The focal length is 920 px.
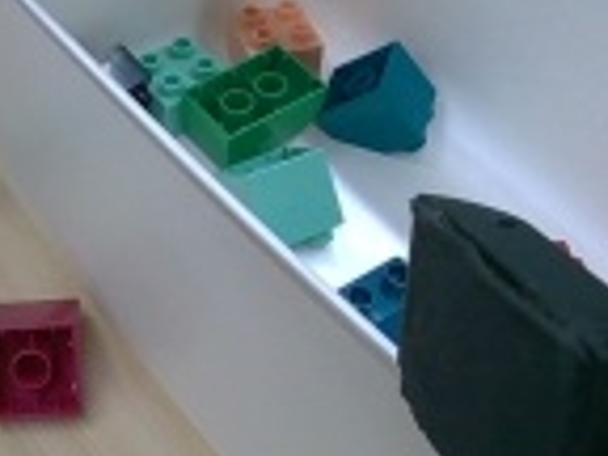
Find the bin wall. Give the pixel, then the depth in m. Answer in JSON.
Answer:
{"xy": [238, 390], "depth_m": 0.233}

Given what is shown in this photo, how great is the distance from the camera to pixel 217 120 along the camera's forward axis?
35.5 cm

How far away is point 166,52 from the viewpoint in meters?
0.373

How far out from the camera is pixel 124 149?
0.201 meters

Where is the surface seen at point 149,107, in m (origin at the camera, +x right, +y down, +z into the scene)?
(-0.062, -0.048, 0.362)

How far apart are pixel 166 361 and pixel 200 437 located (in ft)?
0.127

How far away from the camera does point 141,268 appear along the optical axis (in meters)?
0.243

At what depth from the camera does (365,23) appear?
15.43 inches

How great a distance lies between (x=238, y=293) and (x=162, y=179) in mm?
29

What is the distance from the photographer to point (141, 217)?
219 millimetres

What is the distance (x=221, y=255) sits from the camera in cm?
18.9

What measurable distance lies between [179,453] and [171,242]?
11.0 centimetres

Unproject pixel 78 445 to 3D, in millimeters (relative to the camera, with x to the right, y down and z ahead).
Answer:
(-74, 71, 293)

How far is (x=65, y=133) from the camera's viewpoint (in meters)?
0.231

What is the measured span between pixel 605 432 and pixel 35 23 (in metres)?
0.166
